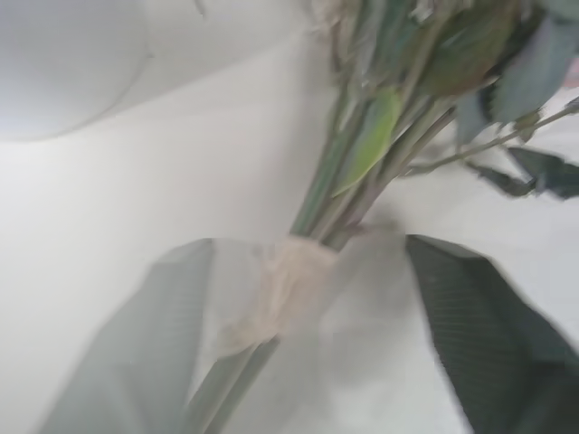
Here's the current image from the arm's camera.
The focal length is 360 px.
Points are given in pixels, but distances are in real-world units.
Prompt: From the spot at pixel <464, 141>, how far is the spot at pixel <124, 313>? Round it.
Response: That's roughly 4 inches.

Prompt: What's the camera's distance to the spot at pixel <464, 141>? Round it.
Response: It's 4 inches away.

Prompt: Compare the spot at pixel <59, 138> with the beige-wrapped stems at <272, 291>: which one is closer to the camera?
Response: The closer one is the beige-wrapped stems at <272, 291>.

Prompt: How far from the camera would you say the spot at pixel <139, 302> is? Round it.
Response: That's 3 inches.

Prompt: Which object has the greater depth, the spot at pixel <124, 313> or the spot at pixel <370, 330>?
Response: The spot at pixel <370, 330> lies farther out.

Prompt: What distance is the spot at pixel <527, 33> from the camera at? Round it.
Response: Somewhere near 3 inches.

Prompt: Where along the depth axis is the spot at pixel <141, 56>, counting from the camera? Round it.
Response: Estimated at 5 inches.

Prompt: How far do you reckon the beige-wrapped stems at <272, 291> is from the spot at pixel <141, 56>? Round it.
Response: Roughly 4 inches.

